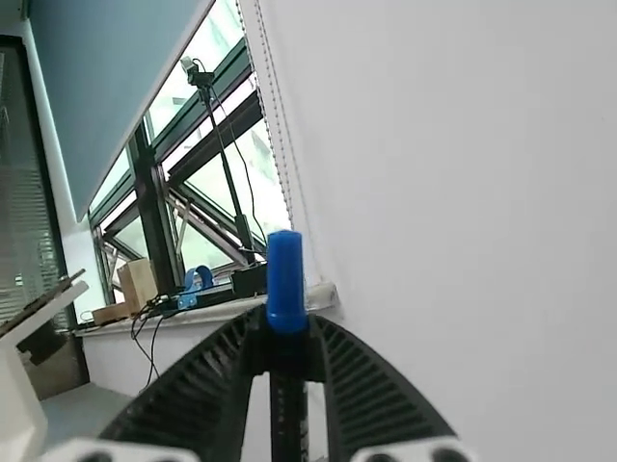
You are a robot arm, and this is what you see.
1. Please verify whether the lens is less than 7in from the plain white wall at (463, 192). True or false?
false
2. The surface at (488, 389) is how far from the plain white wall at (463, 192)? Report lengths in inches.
8.5in
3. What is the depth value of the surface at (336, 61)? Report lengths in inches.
21.7in
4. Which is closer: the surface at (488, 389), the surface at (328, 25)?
the surface at (488, 389)
